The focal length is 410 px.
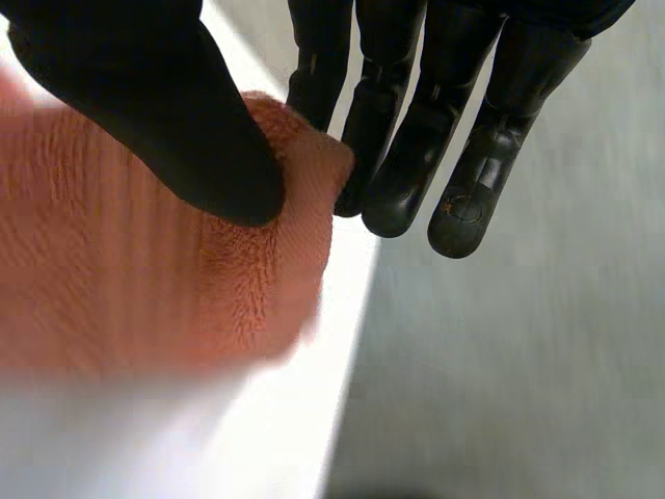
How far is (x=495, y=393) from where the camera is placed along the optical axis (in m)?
0.747

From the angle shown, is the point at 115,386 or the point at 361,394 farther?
the point at 361,394

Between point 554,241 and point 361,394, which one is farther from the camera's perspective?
point 361,394

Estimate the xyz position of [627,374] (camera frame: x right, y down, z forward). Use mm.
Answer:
(492, 212, 668)

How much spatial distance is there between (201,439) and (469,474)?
82.7cm

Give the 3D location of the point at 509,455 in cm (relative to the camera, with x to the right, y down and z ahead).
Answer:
(35.7, 41.4, 80.0)

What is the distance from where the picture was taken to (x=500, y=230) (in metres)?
0.609

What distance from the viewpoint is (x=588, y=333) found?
0.648 m

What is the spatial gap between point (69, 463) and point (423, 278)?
57.1 cm

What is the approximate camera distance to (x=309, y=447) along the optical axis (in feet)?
0.944

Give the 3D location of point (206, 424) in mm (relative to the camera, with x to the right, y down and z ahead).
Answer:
(-68, 100, 227)

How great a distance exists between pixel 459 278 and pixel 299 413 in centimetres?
43.6

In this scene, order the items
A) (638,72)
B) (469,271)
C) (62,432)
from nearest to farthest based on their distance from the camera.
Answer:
1. (62,432)
2. (638,72)
3. (469,271)

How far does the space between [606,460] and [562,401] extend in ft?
0.502

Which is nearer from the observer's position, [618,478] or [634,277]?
[634,277]

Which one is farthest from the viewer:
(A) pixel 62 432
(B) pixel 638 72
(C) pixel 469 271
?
(C) pixel 469 271

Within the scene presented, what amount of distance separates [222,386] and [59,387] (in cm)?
9.3

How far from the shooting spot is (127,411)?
19.5 centimetres

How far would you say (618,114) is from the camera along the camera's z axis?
1.670 feet

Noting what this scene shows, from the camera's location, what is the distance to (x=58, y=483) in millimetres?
160

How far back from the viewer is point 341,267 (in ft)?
1.511

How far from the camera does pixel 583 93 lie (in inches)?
19.95

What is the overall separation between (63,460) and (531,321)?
0.665 metres
